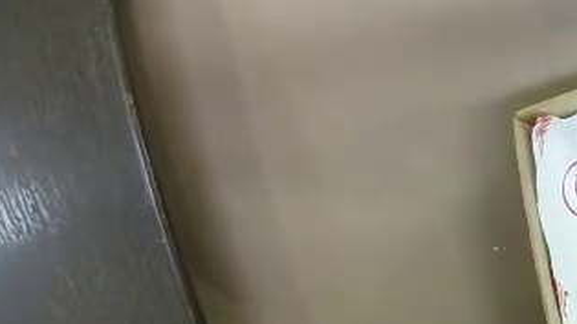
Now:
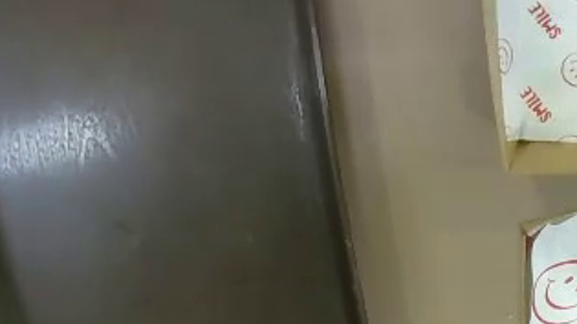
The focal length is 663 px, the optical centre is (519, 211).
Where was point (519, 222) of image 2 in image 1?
[485, 29]
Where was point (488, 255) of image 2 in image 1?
[429, 108]
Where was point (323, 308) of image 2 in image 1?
[134, 261]
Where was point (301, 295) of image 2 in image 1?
[96, 240]
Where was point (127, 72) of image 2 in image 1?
out of view
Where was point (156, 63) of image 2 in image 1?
out of view
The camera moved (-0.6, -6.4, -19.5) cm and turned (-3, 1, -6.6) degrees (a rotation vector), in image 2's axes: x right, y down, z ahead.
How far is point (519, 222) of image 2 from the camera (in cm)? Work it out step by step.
In image 1: (485, 29)
Lens distortion: small
With the camera's turn undone = (485, 29) rotated by (3, -1, 6.6) degrees = (496, -12)
Parallax in y = -12 - 222 = -234 px
Pixels from centre = -12 - 211 = -223 px
Depth = (focal length * move down - pixels from centre * move ahead) / parallax = (663 * (-6.4) - (-223) * (-19.5)) / (-234) = (-4243.2 - 4348.5) / (-234) = -8591.7 / (-234) = 36.7 cm
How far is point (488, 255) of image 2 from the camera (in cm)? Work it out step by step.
In image 1: (429, 108)
Lens distortion: small
With the camera's turn undone = (429, 108) rotated by (3, -1, 6.6) degrees = (431, 61)
Parallax in y = 61 - 255 = -194 px
Pixels from centre = 61 - 211 = -150 px
Depth = (focal length * move down - pixels from centre * move ahead) / parallax = (663 * (-6.4) - (-150) * (-19.5)) / (-194) = (-4243.2 - 2925) / (-194) = -7168.2 / (-194) = 36.9 cm
